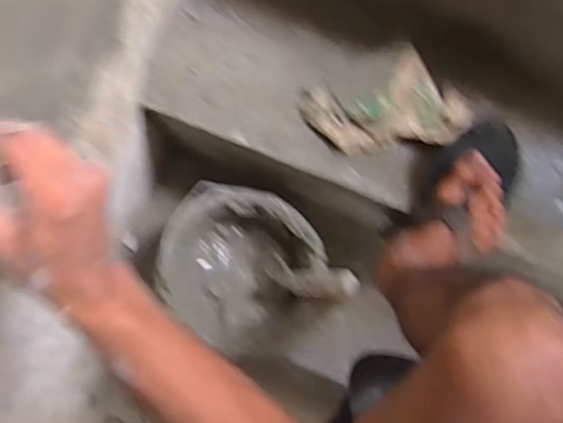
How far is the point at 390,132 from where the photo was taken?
79.4 centimetres

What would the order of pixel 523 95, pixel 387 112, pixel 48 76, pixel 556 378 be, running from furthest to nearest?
pixel 523 95
pixel 387 112
pixel 48 76
pixel 556 378

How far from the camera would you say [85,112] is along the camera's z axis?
0.661 metres

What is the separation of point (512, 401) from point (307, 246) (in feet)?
1.778

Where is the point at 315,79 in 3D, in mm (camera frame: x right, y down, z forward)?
(50, -192, 819)

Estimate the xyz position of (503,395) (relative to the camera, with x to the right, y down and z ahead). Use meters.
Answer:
(0.144, 0.119, 0.362)

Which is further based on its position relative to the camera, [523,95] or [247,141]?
[523,95]

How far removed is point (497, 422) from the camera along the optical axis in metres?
0.368

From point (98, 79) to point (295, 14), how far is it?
0.348 metres

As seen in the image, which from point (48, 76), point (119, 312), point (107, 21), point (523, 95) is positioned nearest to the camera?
point (119, 312)

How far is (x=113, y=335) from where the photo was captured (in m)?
0.392

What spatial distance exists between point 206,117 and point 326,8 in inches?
9.44

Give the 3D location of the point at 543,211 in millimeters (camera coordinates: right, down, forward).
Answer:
(383, 1, 819)

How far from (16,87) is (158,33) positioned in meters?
0.302

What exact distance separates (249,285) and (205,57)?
1.282ft

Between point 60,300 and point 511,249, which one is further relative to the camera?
point 511,249

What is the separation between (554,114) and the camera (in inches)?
42.94

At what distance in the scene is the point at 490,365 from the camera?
370 millimetres

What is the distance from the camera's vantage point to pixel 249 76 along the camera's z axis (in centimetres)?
82.7

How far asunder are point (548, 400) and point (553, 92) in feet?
2.943

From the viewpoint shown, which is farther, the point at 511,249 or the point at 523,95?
the point at 523,95

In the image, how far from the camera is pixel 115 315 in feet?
1.291

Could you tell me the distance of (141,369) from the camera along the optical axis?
0.400m
